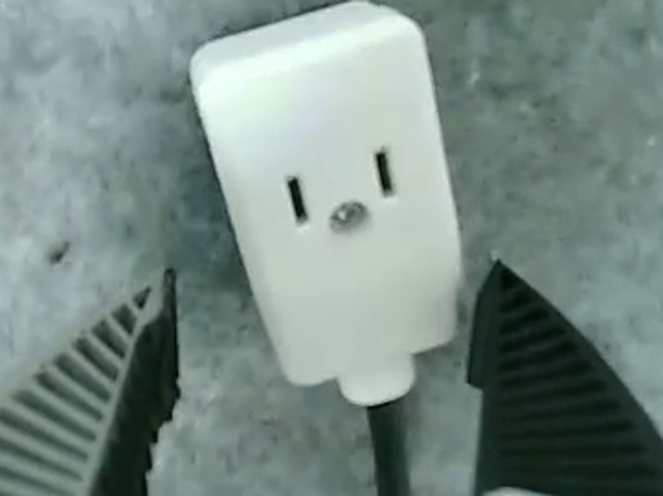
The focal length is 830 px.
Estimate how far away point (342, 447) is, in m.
0.142
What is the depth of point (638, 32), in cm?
13.1
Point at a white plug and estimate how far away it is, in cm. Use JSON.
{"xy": [318, 107], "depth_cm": 10.6}
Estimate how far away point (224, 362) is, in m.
0.136
